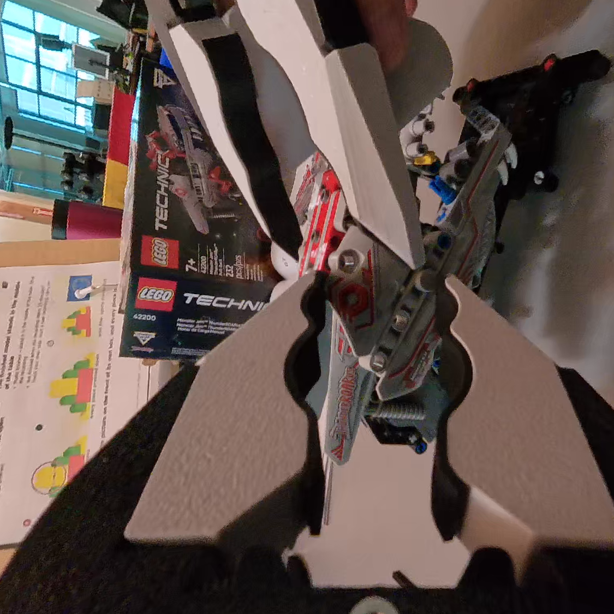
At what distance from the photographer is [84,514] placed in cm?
7.1

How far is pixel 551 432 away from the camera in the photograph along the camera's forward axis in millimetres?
72

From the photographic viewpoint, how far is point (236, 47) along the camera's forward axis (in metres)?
0.17

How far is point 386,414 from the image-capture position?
187 mm

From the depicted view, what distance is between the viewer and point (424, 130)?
0.17m

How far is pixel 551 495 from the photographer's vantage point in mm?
62

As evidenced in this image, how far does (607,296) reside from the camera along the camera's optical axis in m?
0.15

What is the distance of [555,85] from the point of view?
0.545 ft

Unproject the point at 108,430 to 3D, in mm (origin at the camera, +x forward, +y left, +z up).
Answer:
(473, 188, -125)

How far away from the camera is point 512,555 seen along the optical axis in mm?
59
